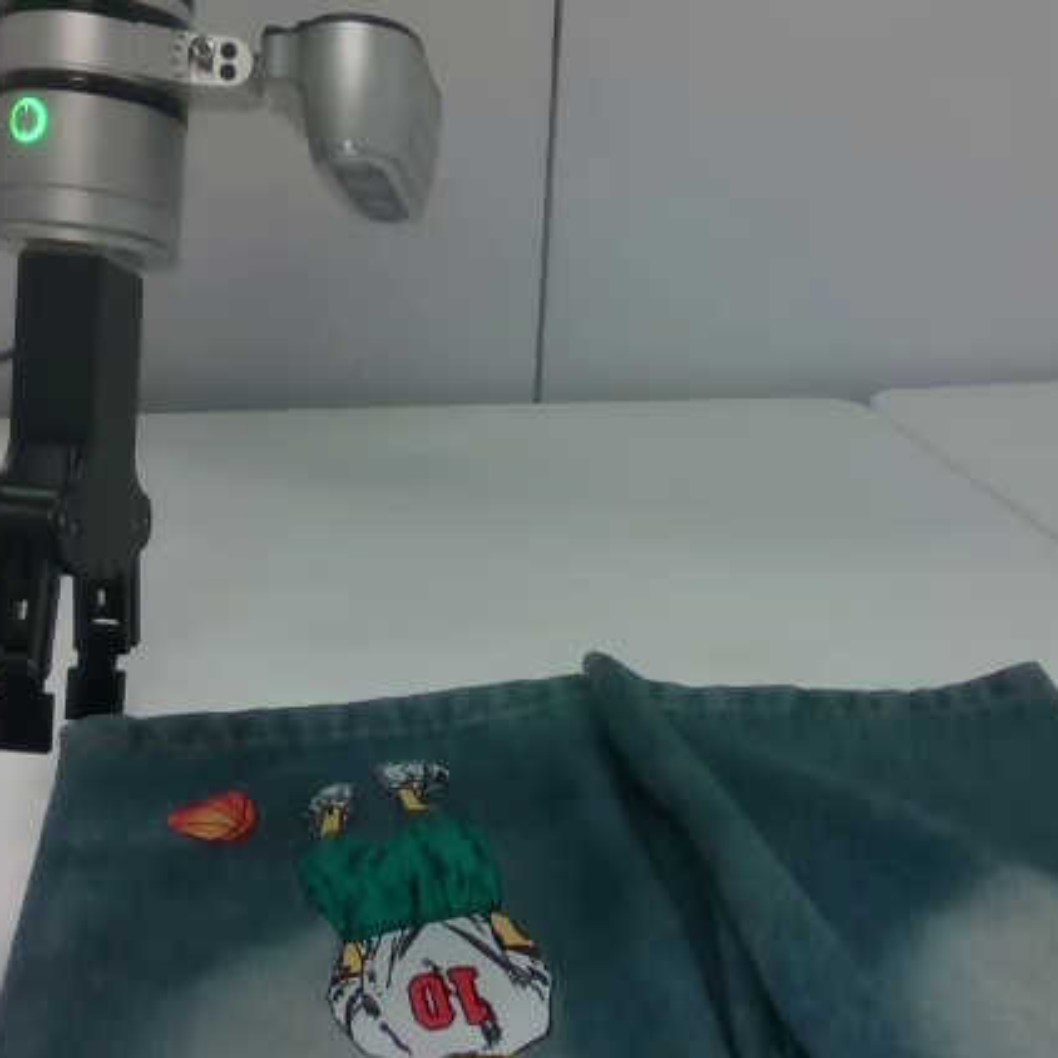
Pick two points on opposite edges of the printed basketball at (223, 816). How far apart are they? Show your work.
Real span ≈ 2.7 cm
Endpoints: (169, 816), (256, 816)
Apparent span = 256 − 169 = 87 px
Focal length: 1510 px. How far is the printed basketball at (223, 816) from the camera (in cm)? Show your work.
Depth = focal length × real span ÷ apparent span = 1510 × 2.7 ÷ 87 = 46.9 cm
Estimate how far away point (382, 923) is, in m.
0.43
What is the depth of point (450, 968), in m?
0.42
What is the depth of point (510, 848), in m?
0.47
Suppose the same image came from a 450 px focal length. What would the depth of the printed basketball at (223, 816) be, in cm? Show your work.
Depth = focal length × real span ÷ apparent span = 450 × 2.7 ÷ 87 = 14.0 cm
